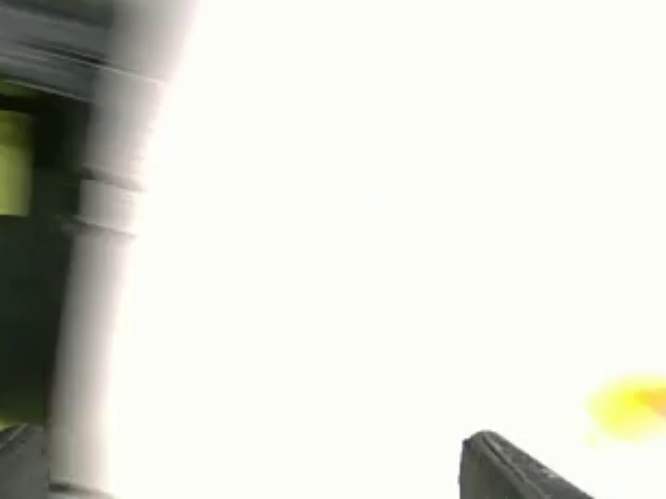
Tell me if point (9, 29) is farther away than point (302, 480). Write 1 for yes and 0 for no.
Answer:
0
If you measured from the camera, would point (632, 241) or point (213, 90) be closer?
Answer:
point (213, 90)
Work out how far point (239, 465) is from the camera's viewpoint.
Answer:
about 33.8 cm
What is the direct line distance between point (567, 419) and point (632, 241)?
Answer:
about 9.6 cm
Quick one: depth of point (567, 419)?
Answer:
about 43.4 cm
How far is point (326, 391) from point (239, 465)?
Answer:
about 4.8 cm
